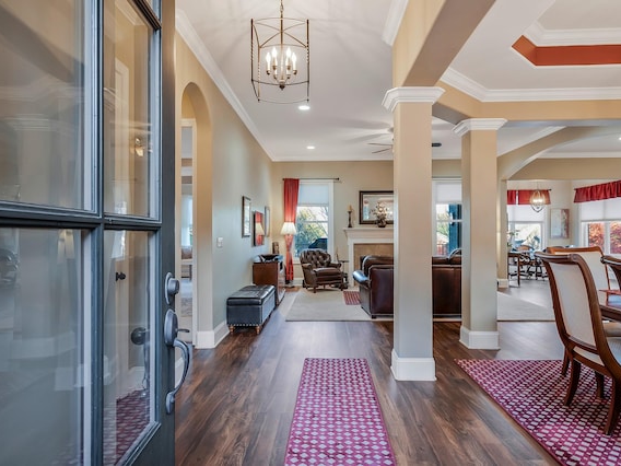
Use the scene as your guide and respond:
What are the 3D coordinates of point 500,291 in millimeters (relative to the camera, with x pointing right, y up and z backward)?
(3906, -1206, -7468)

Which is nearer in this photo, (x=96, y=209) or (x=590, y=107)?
(x=96, y=209)

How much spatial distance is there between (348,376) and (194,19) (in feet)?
10.6

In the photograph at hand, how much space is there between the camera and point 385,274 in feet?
17.1

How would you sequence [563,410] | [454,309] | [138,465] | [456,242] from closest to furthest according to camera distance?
[138,465]
[563,410]
[454,309]
[456,242]

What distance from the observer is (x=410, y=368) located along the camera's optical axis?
3.02 m

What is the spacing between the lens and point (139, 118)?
2.95 ft

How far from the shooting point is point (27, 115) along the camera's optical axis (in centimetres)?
59

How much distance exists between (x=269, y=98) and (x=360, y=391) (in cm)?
376

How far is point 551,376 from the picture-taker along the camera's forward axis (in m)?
3.06

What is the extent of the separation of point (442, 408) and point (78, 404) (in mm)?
2492

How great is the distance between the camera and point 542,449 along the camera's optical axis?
6.72 feet

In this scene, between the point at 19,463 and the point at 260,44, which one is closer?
the point at 19,463

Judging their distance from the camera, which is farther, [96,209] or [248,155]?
[248,155]

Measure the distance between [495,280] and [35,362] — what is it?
4153mm

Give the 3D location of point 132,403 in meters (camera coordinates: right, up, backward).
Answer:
(-0.41, -0.40, -0.85)

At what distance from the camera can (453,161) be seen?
28.6ft

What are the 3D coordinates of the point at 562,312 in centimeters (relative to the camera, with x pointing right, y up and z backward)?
(176, -56, -254)

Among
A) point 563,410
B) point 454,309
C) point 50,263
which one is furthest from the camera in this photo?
point 454,309

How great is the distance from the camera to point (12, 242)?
56 cm

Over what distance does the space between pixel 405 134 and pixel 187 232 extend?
18.7 ft

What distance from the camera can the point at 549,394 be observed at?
272 centimetres

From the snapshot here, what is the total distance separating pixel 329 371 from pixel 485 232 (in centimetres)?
221
